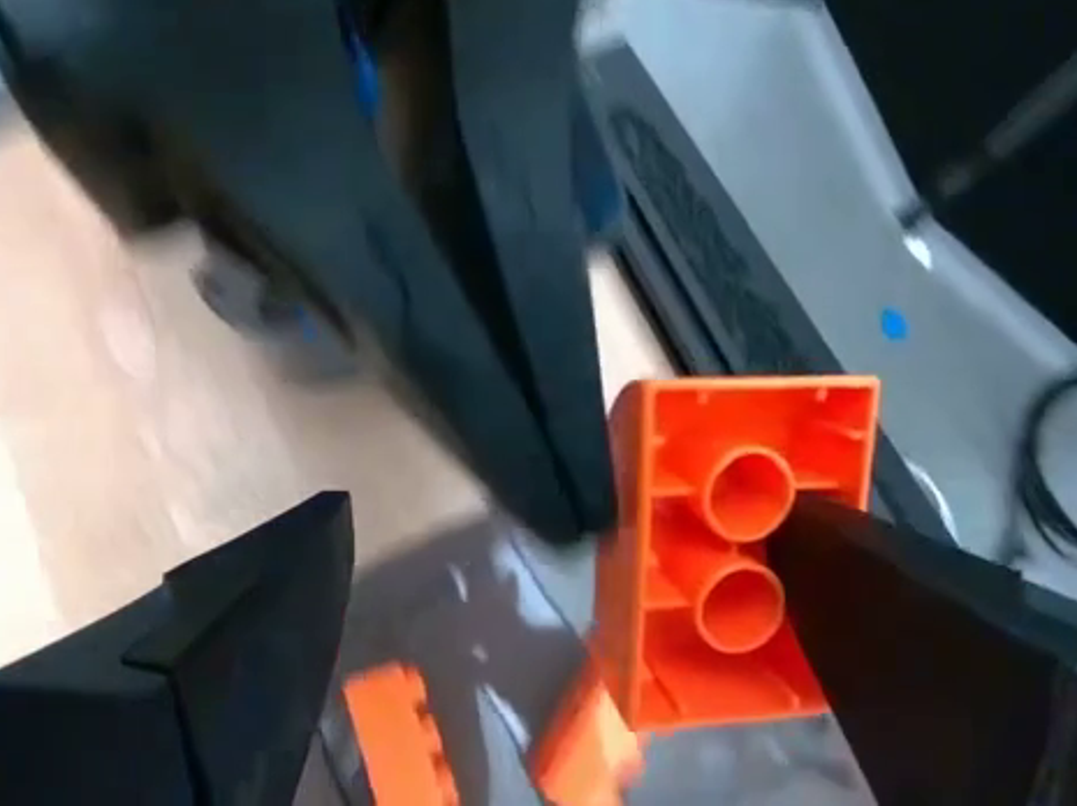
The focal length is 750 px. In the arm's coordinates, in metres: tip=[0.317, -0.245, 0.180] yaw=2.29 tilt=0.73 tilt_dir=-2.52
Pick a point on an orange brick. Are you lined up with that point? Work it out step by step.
Orange brick: at (733, 550)
Where the gripper would land if lowered straight down: (569, 519)
Error right in the picture ≈ 0.022 m
Error up in the picture ≈ -0.005 m
Picture right, in the arm's axes = (cos(yaw), sin(yaw)) = (cos(2.29), sin(2.29)) = (-0.659, 0.752)
Picture up, in the arm's axes = (-sin(yaw), cos(yaw)) = (-0.752, -0.659)
Move = error right × picture right + error up × picture up = 0.022 × (-0.659, 0.752) + (-0.005) × (-0.752, -0.659) = (-0.011, 0.020) m
Goal = tip + move = (0.317, -0.245) + (-0.011, 0.020) = (0.306, -0.225) m
Distance to move = √((-0.011)² + 0.020²) = 0.023 m
Lined up (within 0.02 m)? 0.023 ≥ 0.02, so no
